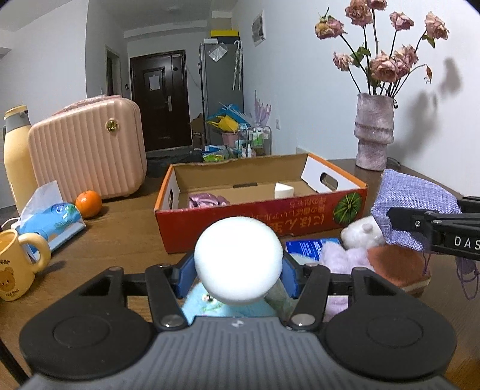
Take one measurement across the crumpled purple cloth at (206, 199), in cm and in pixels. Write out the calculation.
Real size ≈ 6.3 cm
Edges: (188, 200), (226, 199)
Size in the image = sqrt((226 - 188)^2 + (200 - 199)^2) = 38 px
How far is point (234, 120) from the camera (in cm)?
257.8
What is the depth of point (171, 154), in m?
4.255
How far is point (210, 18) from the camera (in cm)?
287.6
